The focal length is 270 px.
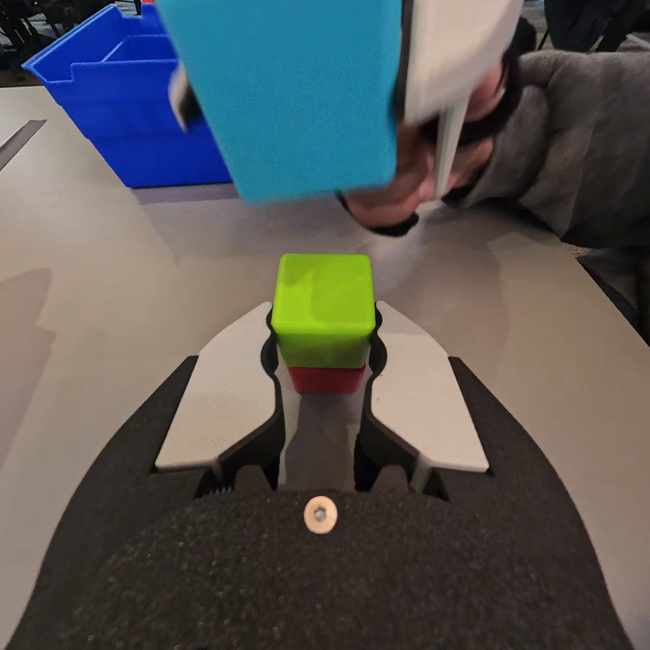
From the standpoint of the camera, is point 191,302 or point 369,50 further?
point 191,302

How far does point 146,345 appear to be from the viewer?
0.196m

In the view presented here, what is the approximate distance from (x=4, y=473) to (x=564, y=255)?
0.427 metres

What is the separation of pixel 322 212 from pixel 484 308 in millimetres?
174

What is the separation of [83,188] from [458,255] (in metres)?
0.396

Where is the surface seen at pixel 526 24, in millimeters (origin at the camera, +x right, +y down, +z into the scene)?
(1329, -1978, 1797)

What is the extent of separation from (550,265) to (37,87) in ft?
2.555

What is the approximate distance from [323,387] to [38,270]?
10.67 inches

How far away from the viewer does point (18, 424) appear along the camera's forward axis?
16.8cm

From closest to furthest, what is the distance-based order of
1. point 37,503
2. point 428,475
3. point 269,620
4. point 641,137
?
point 269,620 < point 428,475 < point 37,503 < point 641,137

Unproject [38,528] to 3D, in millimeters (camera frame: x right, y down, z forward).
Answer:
(-147, 105, 140)

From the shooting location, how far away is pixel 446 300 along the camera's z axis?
0.215 m

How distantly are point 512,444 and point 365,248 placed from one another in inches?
8.12

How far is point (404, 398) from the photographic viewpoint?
0.251ft

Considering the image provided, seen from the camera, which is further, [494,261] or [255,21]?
[494,261]

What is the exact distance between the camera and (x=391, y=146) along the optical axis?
62 mm

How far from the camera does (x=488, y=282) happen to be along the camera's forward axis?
225mm

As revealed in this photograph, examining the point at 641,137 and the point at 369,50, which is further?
the point at 641,137

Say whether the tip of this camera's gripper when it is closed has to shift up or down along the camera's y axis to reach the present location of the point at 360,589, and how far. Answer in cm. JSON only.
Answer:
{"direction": "down", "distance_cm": 4.9}

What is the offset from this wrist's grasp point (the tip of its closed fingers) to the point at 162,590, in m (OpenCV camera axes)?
(-0.023, 0.049, -0.103)

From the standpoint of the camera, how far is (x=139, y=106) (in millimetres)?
229

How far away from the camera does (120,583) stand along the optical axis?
0.041m

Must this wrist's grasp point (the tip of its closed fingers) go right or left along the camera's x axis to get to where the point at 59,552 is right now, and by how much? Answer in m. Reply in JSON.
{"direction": "left", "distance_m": 0.045}

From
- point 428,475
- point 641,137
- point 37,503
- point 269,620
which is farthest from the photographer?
point 641,137

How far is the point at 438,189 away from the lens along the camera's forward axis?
0.101 metres

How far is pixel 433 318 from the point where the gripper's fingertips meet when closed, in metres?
0.105

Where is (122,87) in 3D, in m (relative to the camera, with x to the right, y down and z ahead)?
(-0.161, -0.189, 0.216)
